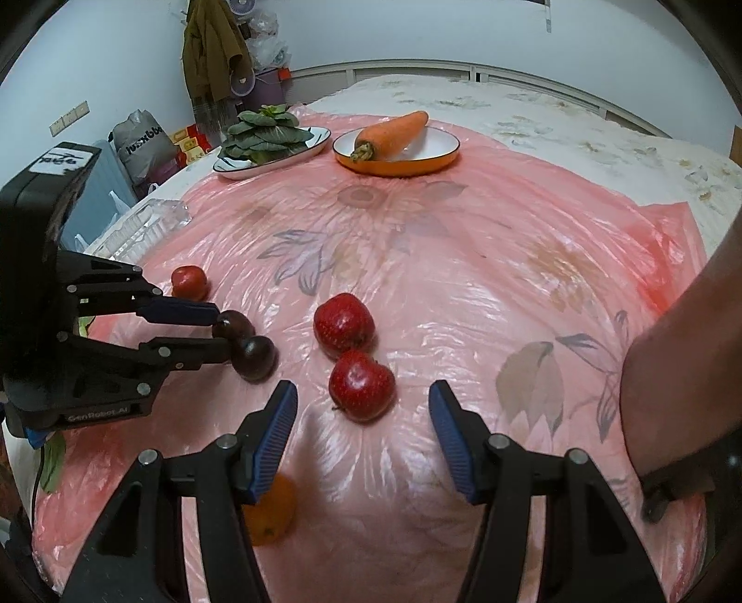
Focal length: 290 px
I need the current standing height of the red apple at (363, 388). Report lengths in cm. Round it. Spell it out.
two centimetres
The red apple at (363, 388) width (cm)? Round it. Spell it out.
three centimetres
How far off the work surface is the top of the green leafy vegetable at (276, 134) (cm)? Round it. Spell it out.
five centimetres
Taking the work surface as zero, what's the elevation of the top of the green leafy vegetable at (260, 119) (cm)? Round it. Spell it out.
eight centimetres
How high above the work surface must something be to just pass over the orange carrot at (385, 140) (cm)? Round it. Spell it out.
four centimetres
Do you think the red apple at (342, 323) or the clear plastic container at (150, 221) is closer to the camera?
the red apple
